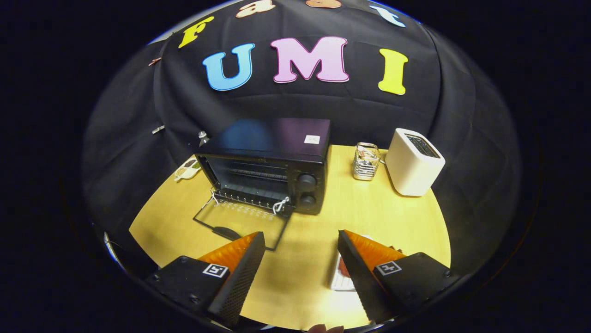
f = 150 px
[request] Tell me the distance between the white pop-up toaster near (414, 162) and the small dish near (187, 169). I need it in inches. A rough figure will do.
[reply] 35 inches.
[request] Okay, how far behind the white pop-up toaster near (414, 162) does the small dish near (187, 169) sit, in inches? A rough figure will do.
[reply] 11 inches.
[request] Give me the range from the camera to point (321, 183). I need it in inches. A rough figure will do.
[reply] 12 inches.
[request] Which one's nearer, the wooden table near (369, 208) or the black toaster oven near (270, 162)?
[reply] The black toaster oven.
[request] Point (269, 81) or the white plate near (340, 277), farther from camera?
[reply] Point (269, 81).
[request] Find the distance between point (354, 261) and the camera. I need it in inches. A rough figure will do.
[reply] 4 inches.
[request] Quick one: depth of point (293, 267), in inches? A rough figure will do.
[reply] 11 inches.
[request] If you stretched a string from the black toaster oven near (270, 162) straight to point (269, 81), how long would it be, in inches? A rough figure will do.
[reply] 23 inches.
